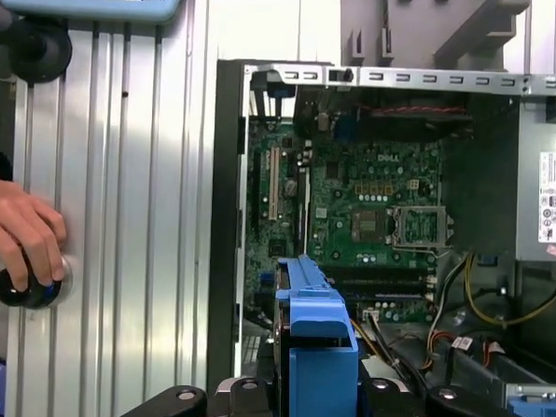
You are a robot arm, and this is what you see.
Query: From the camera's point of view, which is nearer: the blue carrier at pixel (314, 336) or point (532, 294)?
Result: the blue carrier at pixel (314, 336)
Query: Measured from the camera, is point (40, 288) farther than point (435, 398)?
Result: yes
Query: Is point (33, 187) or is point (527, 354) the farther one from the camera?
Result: point (33, 187)
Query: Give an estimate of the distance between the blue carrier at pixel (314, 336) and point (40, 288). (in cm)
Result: 42.8 centimetres
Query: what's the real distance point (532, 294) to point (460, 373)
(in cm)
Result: 13.9 centimetres
